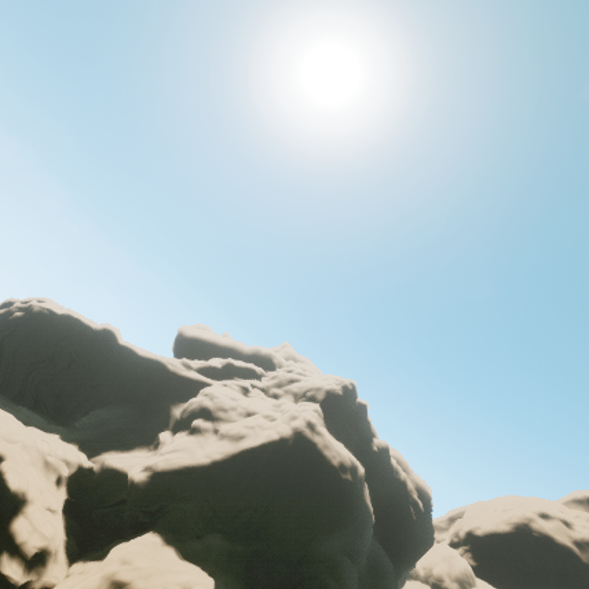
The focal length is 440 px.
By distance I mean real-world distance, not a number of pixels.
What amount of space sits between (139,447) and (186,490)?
7165 mm

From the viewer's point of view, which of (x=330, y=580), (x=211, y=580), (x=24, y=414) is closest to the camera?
(x=211, y=580)

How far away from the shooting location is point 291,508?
36707mm

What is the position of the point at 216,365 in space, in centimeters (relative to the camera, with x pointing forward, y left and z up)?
(5530, 998, -956)

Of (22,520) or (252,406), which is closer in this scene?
(22,520)

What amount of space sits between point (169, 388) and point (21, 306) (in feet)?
67.1

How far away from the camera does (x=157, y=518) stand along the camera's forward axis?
31029 millimetres

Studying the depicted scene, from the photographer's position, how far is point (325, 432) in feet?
149

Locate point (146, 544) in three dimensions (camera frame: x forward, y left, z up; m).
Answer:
(27.39, 9.96, -16.93)

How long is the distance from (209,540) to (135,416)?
16.7 m

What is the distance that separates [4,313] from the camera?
4992 cm

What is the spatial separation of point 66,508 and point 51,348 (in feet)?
73.2

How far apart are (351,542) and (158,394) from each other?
25738 millimetres

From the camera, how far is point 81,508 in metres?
31.2

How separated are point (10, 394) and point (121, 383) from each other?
11.3 meters

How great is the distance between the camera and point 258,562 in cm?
3342

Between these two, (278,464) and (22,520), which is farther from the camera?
(278,464)

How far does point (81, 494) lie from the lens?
3216cm

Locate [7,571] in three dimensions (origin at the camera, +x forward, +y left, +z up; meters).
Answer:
(21.05, 15.04, -14.62)

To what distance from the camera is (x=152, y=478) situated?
33183 mm

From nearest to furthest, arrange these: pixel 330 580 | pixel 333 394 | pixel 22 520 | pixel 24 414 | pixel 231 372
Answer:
pixel 22 520 → pixel 330 580 → pixel 24 414 → pixel 333 394 → pixel 231 372

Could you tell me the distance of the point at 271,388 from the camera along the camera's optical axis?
5526 centimetres

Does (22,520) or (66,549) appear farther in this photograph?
(66,549)
